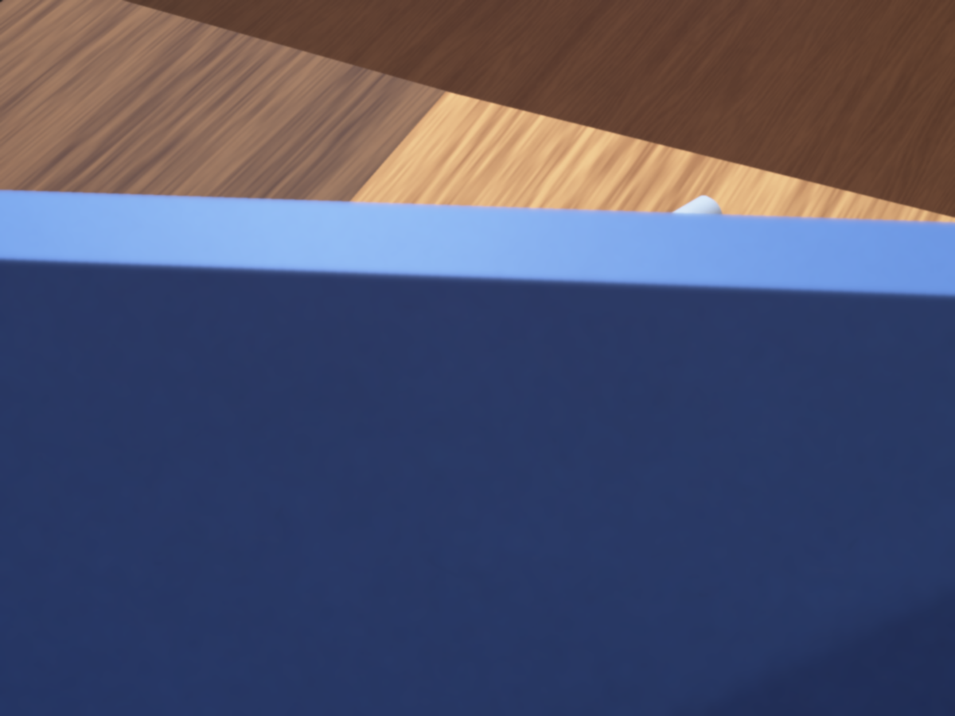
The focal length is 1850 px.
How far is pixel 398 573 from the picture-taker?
0.794 feet

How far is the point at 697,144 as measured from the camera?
4.847ft

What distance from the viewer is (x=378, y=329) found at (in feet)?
0.698

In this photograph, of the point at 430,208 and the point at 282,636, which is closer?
the point at 430,208

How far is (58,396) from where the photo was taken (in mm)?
227

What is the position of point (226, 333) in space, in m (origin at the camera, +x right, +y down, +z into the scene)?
(-0.029, -0.003, 0.216)

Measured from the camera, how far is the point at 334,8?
1.655 m

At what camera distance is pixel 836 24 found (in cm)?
159.5

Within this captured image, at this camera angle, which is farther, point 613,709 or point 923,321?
point 613,709

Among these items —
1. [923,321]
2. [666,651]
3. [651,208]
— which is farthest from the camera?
[651,208]

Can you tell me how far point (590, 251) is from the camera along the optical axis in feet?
0.682

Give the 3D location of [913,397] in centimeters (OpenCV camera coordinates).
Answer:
(5.0, 0.4, 21.0)

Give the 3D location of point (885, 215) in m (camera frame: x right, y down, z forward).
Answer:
(0.088, -0.031, 0.400)

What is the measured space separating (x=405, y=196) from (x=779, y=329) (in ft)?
0.711

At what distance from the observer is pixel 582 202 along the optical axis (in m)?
0.409

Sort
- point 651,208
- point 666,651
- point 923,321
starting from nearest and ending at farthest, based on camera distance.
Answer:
point 923,321 → point 666,651 → point 651,208

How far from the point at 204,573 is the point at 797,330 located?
0.292 feet

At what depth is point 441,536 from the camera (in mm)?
236

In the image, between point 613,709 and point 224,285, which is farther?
point 613,709

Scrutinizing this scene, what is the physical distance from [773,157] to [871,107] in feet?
0.350

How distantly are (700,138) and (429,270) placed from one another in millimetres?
1301

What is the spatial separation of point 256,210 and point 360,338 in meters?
0.020

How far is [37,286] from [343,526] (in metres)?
0.050
